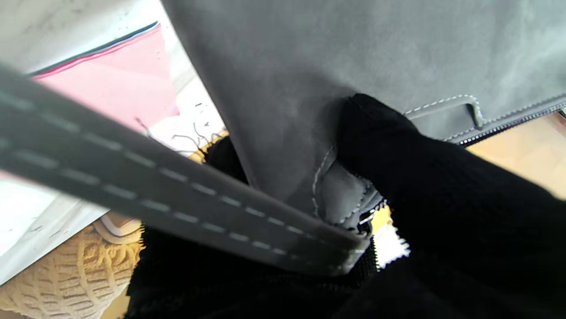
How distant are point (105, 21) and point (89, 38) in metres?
0.016

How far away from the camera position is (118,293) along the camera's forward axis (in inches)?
16.56

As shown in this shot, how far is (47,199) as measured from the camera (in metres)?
0.283

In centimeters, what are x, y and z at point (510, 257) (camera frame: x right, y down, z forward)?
(4.6, 2.0, 4.7)

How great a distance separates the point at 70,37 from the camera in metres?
0.147

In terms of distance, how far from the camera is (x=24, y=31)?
126 millimetres

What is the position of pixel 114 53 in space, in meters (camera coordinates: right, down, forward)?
(-0.124, -0.078, 0.177)

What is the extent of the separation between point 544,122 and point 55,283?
1378 millimetres

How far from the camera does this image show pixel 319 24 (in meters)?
0.103

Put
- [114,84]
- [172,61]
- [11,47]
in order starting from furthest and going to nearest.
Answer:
1. [172,61]
2. [114,84]
3. [11,47]

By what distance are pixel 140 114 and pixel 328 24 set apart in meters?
0.240

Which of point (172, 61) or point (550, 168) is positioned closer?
point (172, 61)

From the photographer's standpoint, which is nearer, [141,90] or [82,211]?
[141,90]

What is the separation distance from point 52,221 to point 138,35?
32.5cm

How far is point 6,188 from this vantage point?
0.217m

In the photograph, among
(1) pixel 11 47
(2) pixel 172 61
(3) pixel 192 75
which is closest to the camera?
(1) pixel 11 47

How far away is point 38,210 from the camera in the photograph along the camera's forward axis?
0.289 metres

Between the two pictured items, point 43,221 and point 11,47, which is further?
point 43,221

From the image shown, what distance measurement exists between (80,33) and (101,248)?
0.438 meters

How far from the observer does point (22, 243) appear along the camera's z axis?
332mm

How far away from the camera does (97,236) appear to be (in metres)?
0.452

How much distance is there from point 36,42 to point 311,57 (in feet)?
0.517

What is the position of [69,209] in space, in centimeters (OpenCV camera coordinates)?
(-30.5, 7.1, 34.3)
